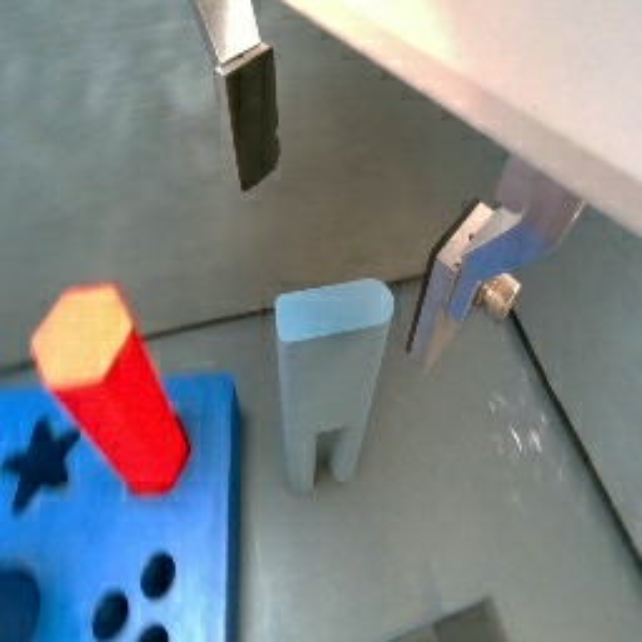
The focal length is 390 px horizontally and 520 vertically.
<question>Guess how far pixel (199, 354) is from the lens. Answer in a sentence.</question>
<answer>The distance from the camera to pixel (199, 354) is 13.2 inches.</answer>
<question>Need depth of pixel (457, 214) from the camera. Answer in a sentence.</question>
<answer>From where the picture was taken, pixel (457, 214) is about 14.4 inches away.</answer>
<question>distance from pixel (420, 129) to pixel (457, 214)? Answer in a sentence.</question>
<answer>In the real scene, pixel (420, 129) and pixel (457, 214) are separated by 2.7 inches, point to point.</answer>
